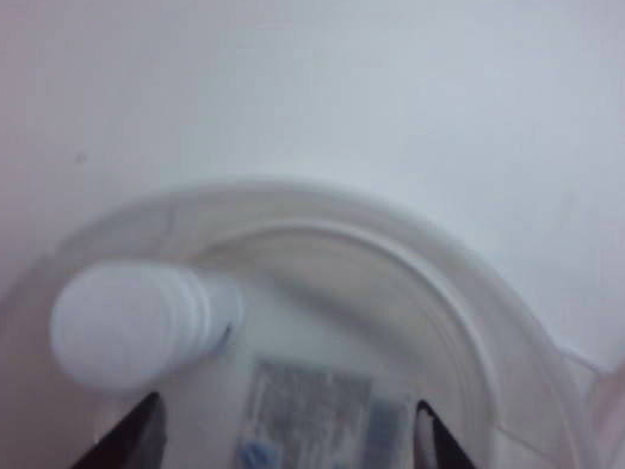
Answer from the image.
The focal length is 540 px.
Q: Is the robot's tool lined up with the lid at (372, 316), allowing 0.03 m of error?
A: No.
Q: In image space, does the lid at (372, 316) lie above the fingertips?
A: Yes.
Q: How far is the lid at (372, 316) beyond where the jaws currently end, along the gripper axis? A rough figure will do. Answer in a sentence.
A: The gripper's remaining advance to be level with the lid at (372, 316) is 7 cm.
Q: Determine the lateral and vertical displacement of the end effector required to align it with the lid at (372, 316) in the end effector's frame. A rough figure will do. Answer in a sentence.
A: To center the lid at (372, 316) on the tool axis, the gripper moves 2 cm right and 5 cm down.
